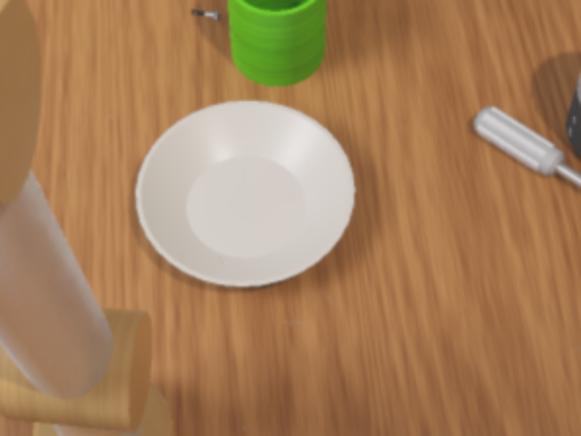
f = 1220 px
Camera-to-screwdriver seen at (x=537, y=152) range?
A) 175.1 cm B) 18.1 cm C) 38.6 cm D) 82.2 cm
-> D)
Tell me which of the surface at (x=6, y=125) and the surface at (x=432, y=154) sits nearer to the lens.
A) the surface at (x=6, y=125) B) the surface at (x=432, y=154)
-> A)
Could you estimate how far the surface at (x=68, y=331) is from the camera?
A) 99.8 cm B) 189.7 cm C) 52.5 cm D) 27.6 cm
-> C)
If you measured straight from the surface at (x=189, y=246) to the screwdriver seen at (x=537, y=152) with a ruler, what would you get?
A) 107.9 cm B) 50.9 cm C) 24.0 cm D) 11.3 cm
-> C)
